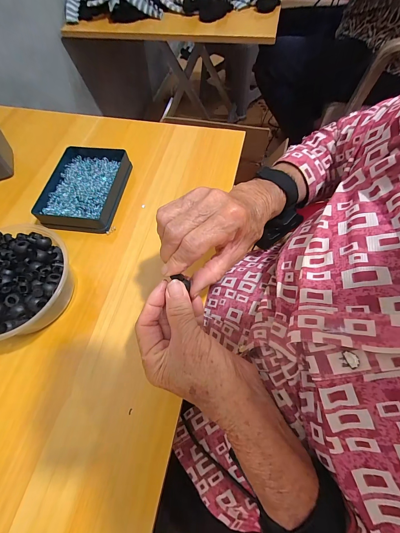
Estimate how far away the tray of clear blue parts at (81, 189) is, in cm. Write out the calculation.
Endpoints: (33, 215), (125, 151)
Real span ≈ 18.1 cm
Span in pixels = √((125 - 33)² + (215 - 151)²) = 112 px
Focal length ≈ 240 px
Depth = focal length · real span / span in pixels = 240 · 18.1 / 112 = 38.8 cm
